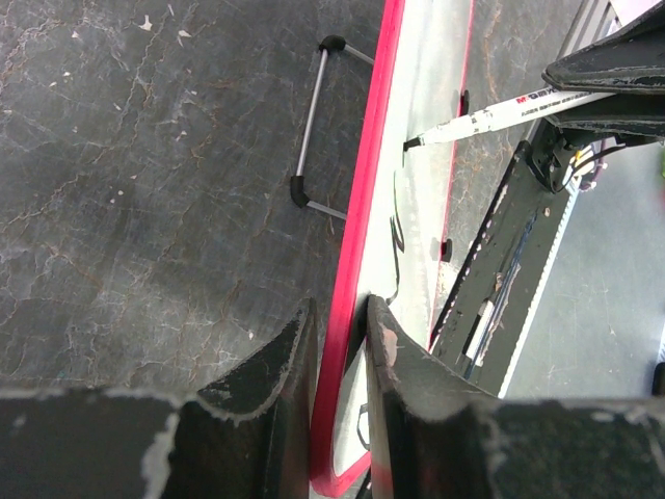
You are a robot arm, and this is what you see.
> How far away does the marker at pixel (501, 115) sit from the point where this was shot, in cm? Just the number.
17.2
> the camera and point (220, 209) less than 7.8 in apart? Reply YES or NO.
NO
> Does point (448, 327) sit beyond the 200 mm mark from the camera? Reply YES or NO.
YES
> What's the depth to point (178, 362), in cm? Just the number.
30.3
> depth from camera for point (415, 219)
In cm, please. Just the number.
21.1
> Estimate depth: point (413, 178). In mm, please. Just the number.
196
